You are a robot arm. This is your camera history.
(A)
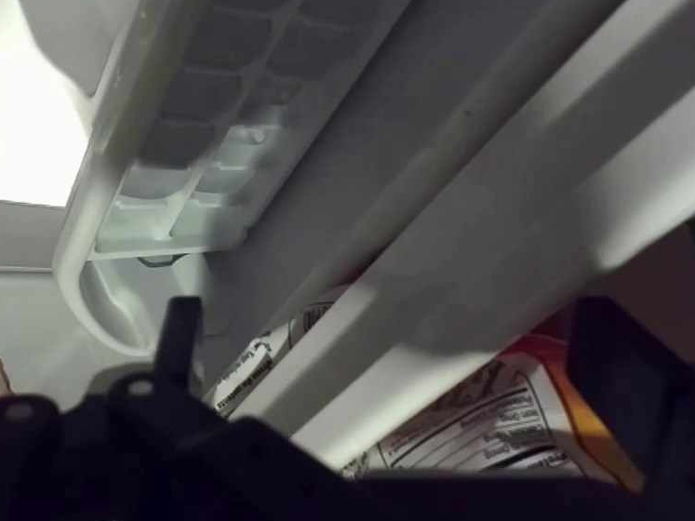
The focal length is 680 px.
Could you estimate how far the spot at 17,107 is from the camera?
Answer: 777mm.
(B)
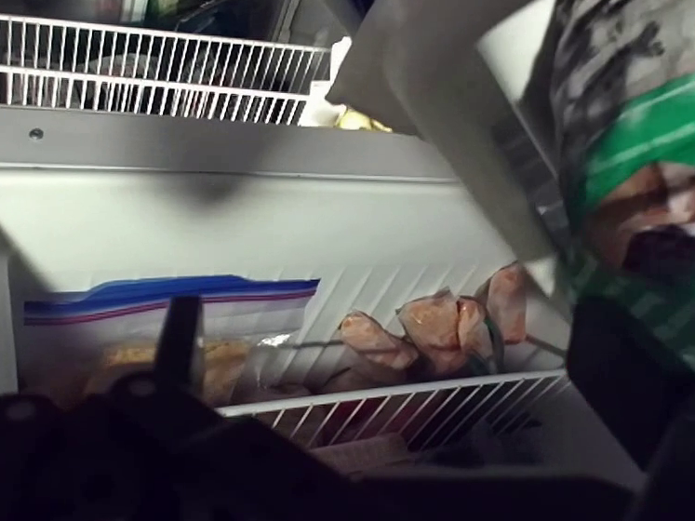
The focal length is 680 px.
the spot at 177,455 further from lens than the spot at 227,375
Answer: Nope.
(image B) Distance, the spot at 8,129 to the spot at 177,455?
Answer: 438mm.
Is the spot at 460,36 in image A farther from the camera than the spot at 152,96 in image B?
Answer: Nope.
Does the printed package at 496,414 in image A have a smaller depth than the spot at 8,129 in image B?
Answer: Yep.
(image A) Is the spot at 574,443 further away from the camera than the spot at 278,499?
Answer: Yep.
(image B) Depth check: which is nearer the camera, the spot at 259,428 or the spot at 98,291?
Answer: The spot at 259,428.
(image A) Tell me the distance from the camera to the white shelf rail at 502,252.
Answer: 154mm.
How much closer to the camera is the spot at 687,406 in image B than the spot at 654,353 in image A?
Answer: 24mm.
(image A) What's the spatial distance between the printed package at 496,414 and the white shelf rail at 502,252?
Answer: 59mm.
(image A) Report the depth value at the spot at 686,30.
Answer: 126mm.
